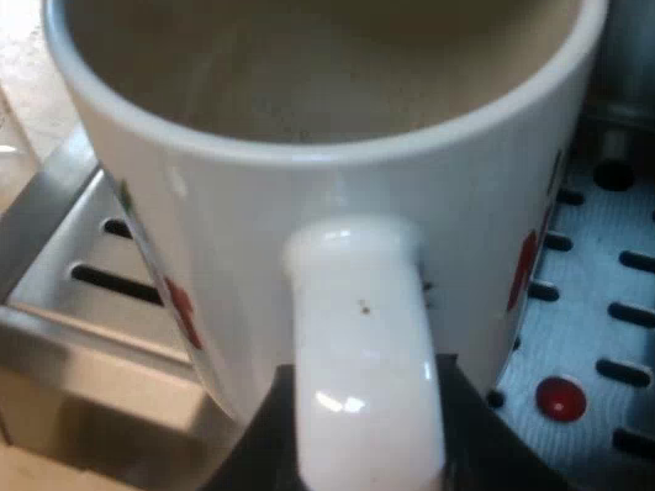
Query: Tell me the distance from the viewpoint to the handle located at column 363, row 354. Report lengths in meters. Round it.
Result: 0.09 m
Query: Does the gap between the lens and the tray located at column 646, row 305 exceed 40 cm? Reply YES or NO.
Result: NO
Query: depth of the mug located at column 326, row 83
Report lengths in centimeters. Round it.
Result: 17 cm
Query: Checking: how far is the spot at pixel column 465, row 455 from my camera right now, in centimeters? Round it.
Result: 8 cm
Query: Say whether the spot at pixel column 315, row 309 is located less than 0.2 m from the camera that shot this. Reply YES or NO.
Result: YES
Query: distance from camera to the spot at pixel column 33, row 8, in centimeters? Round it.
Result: 37 cm
